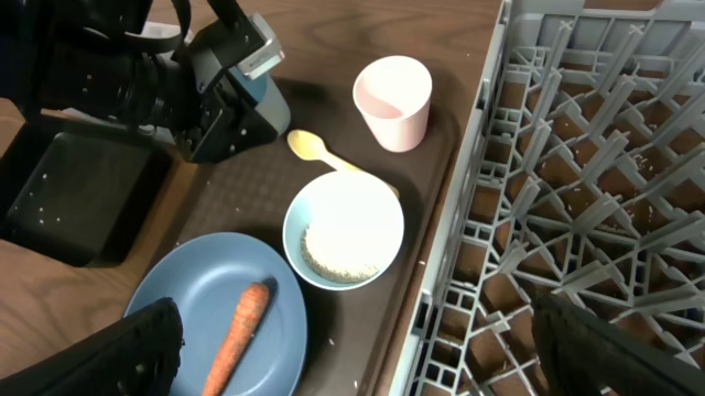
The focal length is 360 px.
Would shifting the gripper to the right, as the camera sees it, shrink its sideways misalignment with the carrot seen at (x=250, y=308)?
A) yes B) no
B) no
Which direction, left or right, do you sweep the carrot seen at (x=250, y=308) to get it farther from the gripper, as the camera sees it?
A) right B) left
B) left
